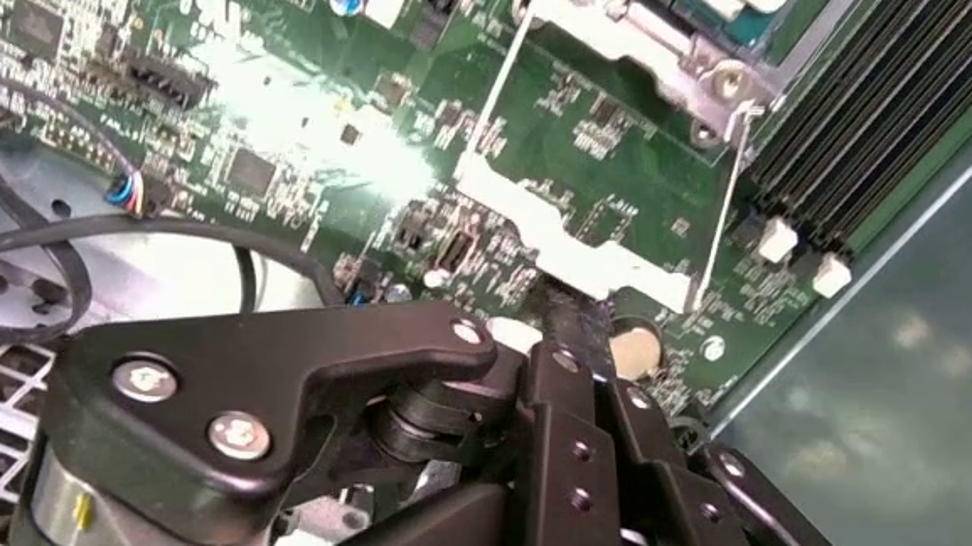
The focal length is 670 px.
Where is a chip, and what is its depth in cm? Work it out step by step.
Location: (34, 29)
Opposite edges: (24, 52), (45, 9)
Apparent span = √((45 − 24)² + (52 − 9)²) = 48 px
True span ≈ 1.2 cm
Depth = focal length × true span ÷ apparent span = 670 × 1.2 ÷ 48 = 16.8 cm
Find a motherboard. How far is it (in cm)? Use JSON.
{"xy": [683, 144], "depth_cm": 18.0}
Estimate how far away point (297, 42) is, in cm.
16.5
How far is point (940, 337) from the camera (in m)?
0.166
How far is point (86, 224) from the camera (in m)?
0.176
